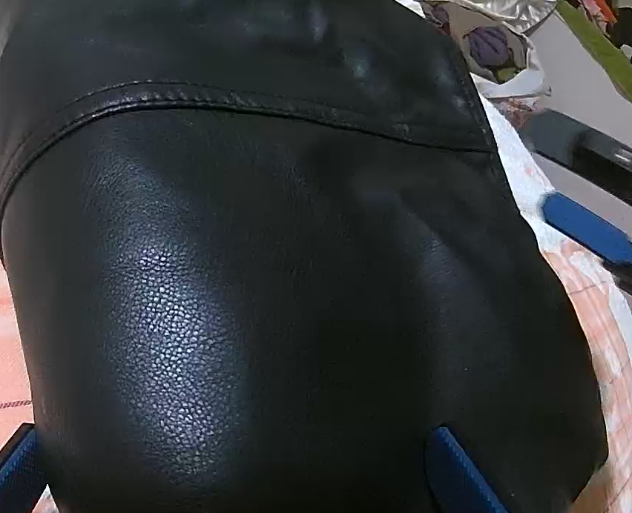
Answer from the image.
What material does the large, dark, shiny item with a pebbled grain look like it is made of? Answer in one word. Leather
how much further is the spot at (605, 282) than the spot at (282, 505) from the cam
Use a full sentence. The camera's distance to the spot at (605, 282) is greater than its distance to the spot at (282, 505) by 13.0 inches.
Camera-wise, the spot at (99, 338) or the spot at (380, 331), which is closer? Use a full sentence. Comparing how far the spot at (99, 338) and the spot at (380, 331) are from the camera, the nearer is the spot at (99, 338).
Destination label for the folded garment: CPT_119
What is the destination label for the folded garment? The destination label is CPT_119.
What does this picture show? A black leather-like item with a stitched seam lies on a light patterned cloth, with blue-padded gripper fingers at the edges and some fabric items in the background.
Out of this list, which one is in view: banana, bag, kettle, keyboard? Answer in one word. Bag
